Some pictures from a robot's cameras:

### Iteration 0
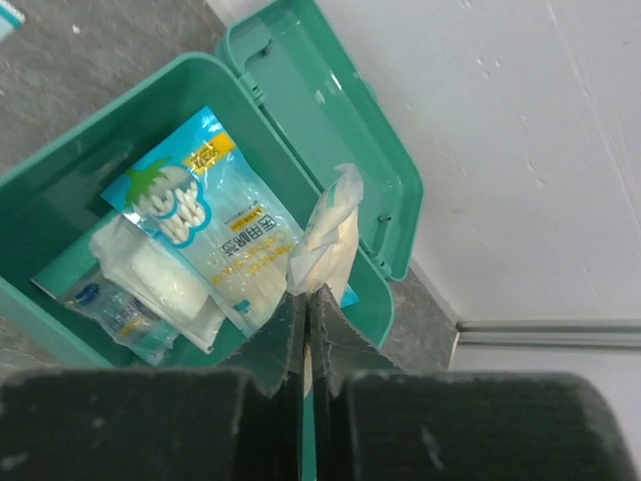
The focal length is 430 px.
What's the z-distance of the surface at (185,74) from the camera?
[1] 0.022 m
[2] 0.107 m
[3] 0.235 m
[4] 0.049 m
[3] 0.235 m
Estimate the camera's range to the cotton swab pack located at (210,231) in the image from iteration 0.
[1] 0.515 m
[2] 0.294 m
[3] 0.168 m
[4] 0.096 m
[2] 0.294 m

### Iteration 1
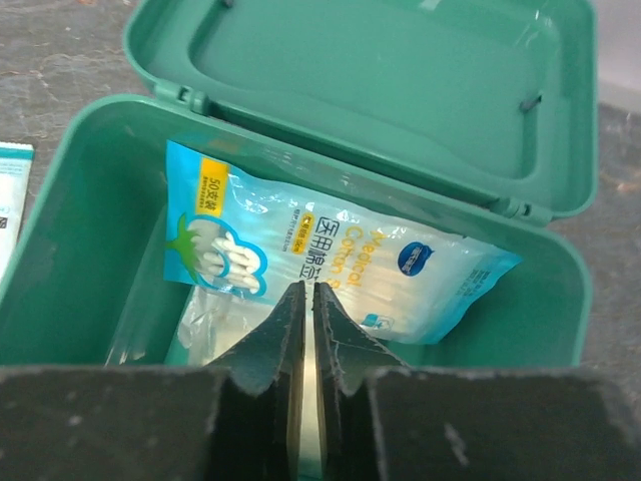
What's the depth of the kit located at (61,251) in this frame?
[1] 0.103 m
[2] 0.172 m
[2] 0.172 m

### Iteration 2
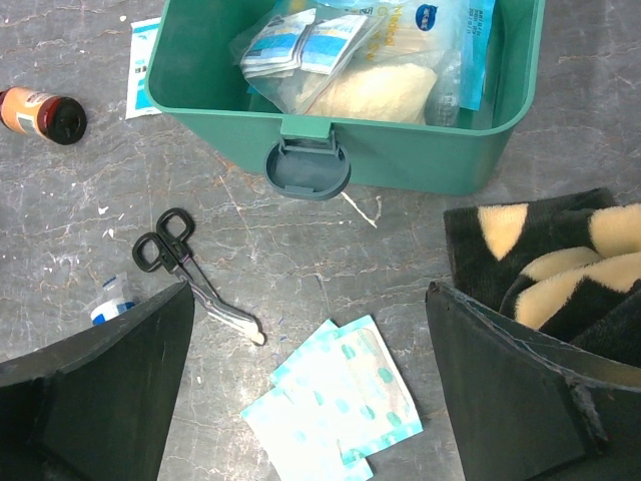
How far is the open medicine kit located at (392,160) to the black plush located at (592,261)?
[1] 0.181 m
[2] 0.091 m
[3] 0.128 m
[3] 0.128 m
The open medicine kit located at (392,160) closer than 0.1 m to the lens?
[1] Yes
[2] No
[2] No

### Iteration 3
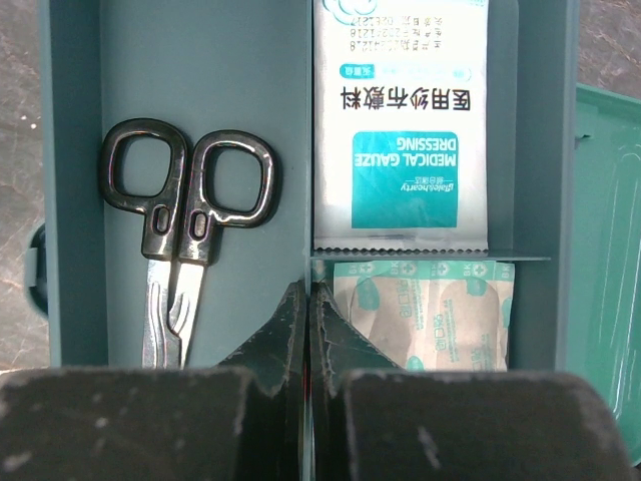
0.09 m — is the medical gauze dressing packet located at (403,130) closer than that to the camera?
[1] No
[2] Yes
[1] No
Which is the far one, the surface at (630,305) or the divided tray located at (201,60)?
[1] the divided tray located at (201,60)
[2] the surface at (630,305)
[2] the surface at (630,305)

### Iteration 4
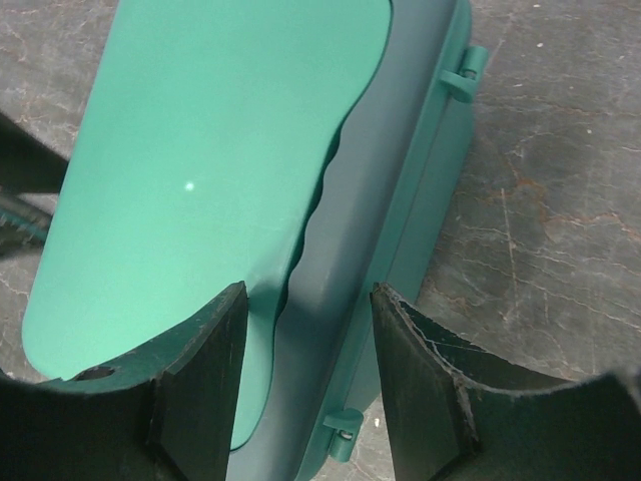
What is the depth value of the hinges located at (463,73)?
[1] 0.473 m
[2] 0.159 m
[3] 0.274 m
[2] 0.159 m
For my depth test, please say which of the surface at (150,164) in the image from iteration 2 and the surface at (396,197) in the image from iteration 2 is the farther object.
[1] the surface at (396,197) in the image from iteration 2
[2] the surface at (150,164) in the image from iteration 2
[2] the surface at (150,164) in the image from iteration 2
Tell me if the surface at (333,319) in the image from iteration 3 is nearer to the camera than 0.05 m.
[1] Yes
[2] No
[2] No
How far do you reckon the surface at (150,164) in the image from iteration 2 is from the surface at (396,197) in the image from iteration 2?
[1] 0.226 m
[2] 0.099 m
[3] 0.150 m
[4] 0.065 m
[1] 0.226 m
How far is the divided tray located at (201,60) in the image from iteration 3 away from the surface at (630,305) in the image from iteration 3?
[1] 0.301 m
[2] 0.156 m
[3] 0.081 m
[1] 0.301 m
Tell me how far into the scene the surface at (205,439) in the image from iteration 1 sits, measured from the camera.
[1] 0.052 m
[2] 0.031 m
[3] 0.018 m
[2] 0.031 m
